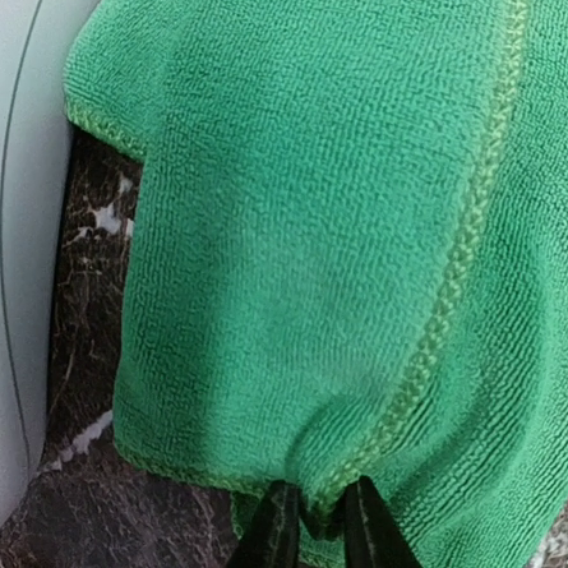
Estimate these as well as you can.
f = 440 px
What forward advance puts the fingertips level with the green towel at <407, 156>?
roughly 1.8 centimetres
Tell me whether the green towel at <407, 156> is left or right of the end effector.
right
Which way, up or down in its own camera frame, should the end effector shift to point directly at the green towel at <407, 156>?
up
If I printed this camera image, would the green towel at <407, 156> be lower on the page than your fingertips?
no
